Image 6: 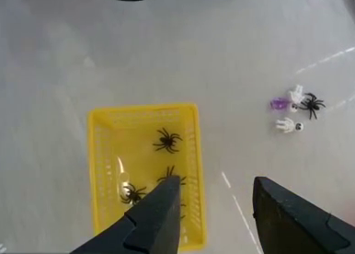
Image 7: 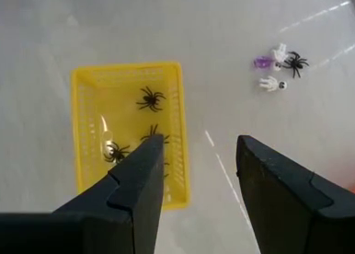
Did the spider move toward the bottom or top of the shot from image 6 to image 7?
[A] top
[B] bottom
A
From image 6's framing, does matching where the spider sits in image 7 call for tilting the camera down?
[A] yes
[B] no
A
